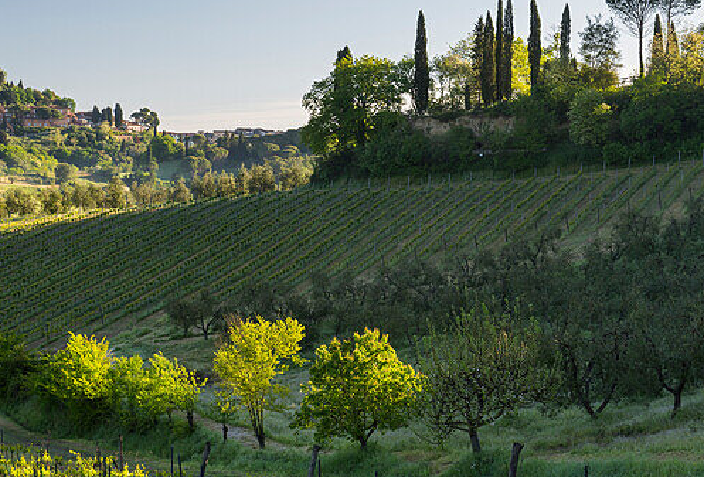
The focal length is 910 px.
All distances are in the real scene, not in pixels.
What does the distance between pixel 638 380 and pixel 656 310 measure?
5.77 meters

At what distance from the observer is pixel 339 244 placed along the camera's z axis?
7690 centimetres

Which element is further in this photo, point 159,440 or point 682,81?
point 682,81

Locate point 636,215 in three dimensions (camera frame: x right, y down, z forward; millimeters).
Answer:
(18046, -1233, 63951)

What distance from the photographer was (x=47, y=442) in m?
38.8

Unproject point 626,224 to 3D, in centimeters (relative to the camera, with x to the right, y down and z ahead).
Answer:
(1661, -66, 6082)

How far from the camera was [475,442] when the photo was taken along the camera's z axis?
92.8ft

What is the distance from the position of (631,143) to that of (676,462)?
65327 millimetres

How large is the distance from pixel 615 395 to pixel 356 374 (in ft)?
37.0

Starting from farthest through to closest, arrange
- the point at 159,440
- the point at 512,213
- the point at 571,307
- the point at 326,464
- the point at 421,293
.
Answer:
1. the point at 512,213
2. the point at 421,293
3. the point at 571,307
4. the point at 159,440
5. the point at 326,464

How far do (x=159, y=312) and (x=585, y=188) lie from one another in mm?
36591

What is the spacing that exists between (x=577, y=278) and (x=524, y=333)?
1929 cm

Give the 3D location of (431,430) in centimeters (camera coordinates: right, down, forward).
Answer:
(263, 663, 3164)

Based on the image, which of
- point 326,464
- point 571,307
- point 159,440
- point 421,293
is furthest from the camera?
point 421,293

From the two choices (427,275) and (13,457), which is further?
(427,275)

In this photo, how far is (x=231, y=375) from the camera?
116 feet

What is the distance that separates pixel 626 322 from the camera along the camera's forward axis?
123ft

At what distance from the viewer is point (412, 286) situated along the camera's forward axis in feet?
181

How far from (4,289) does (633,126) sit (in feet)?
184

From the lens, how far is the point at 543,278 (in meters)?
50.7

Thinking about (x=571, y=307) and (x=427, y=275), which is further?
(x=427, y=275)

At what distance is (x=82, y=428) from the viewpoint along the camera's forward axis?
39696 millimetres

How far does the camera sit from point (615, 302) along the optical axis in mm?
45081
